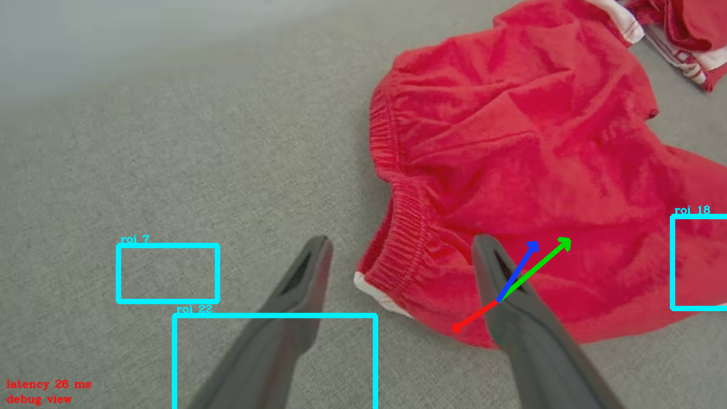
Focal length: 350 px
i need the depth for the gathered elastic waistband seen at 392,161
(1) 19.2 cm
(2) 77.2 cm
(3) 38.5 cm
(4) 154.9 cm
1
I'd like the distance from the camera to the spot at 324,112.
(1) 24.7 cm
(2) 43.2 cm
1
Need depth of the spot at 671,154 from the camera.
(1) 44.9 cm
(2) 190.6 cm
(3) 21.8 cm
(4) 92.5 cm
3
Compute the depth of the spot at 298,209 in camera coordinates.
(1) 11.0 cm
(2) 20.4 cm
2
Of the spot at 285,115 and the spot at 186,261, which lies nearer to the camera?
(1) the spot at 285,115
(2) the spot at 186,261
2
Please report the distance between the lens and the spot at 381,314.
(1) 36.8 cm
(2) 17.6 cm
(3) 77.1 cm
2
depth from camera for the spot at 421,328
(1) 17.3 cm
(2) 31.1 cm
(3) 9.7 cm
1
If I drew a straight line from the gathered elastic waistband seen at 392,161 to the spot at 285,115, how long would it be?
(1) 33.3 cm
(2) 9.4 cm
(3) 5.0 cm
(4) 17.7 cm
2
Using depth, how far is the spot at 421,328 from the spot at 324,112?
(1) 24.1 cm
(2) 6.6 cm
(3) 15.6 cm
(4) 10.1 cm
3
